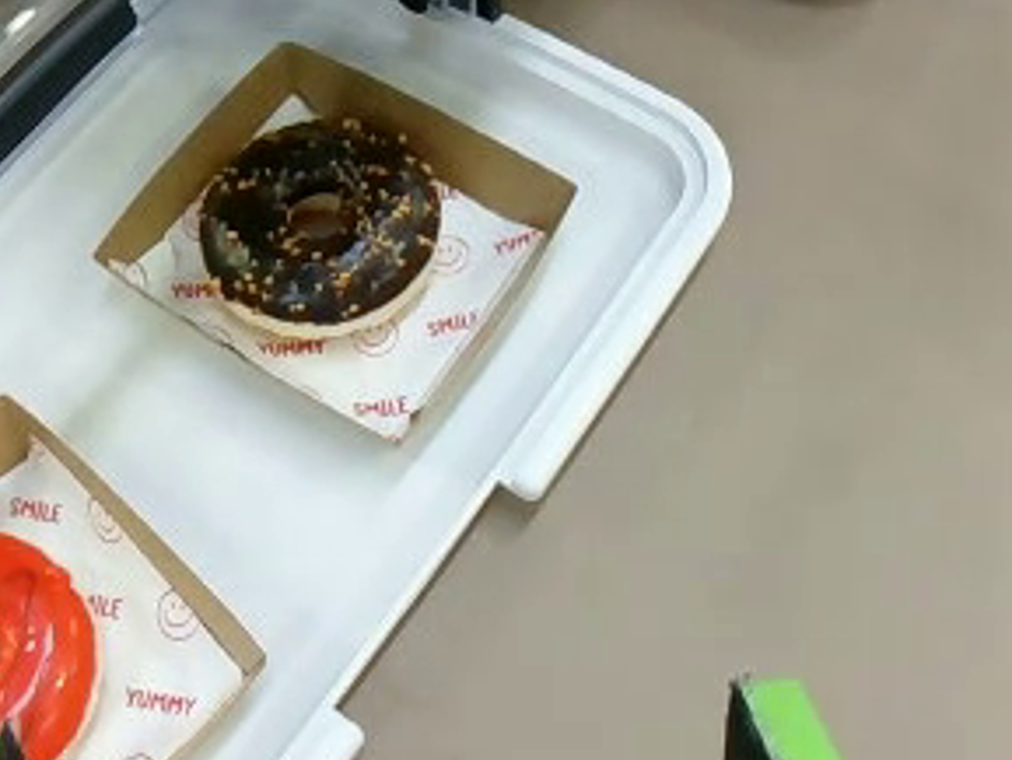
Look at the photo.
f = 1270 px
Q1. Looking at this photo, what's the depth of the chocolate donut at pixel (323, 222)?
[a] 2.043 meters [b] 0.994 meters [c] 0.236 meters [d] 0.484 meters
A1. d

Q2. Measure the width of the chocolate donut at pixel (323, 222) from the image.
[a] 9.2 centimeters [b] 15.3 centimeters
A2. a

